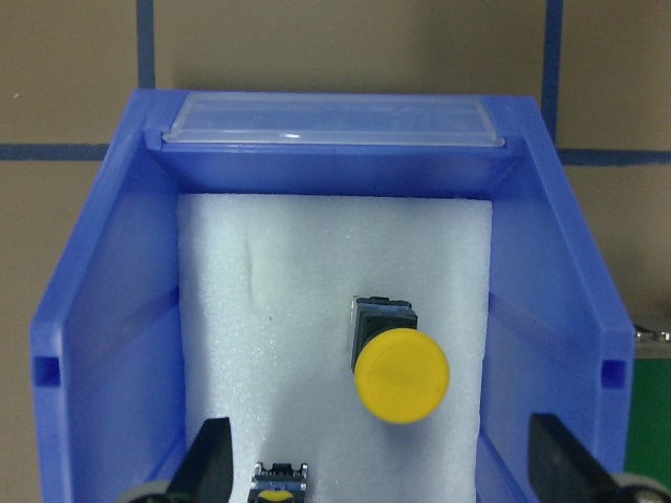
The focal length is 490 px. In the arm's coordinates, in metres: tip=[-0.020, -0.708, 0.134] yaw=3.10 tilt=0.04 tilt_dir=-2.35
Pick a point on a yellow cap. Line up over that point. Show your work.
Yellow cap: at (402, 371)
Going straight down, the gripper lands at: (367, 389)
Gap right in the image ≈ 0.014 m
Gap up in the image ≈ 0.008 m
Image right, in the arm's axes = (cos(yaw), sin(yaw)) = (cos(3.10), sin(3.10)) = (-0.999, 0.042)
Image up, in the arm's axes = (-sin(yaw), cos(yaw)) = (-0.042, -0.999)
Move = gap right * image right + gap up * image up = 0.014 * (-0.999, 0.042) + 0.008 * (-0.042, -0.999) = (-0.014, -0.007) m
Goal = tip + move = (-0.020, -0.708) + (-0.014, -0.007) = (-0.034, -0.715) m
Length of the move = sqrt((-0.014)^2 + (-0.007)^2) = 0.016 m
Lined up to begin with (within 0.02 m)? 0.016 < 0.02, so yes
